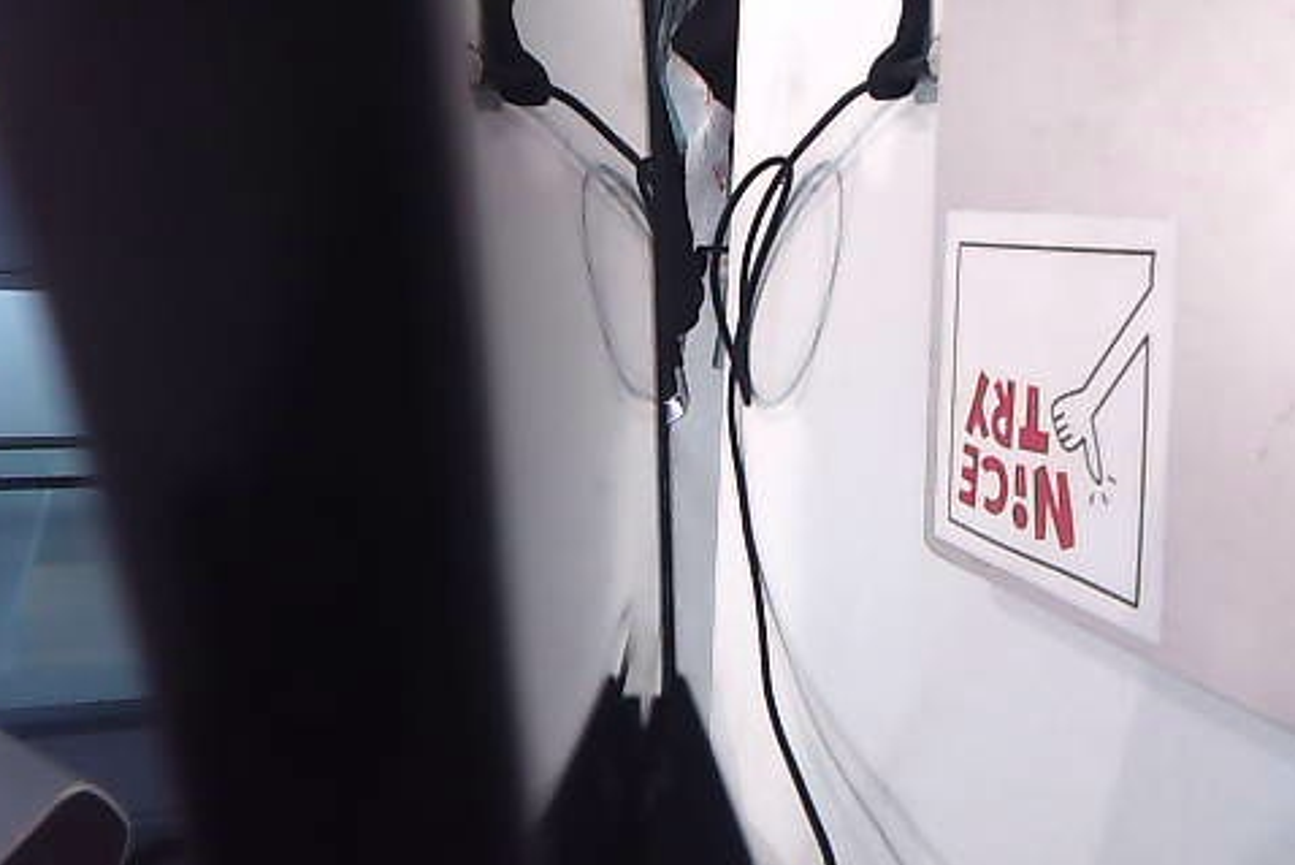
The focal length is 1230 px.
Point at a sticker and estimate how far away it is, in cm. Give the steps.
Pixel: (1057, 310)
Edge pixels: (1043, 590), (1060, 219)
Size in pixels = sqrt((1060 - 1043)^2 + (590 - 219)^2) = 371 px
Actual size ≈ 9.0 cm
Distance from the camera = focal length * actual size / size in pixels = 1230 * 9.0 / 371 = 29.8 cm
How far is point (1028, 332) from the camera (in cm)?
30.5
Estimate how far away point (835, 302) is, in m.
0.452
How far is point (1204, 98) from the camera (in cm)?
25.1
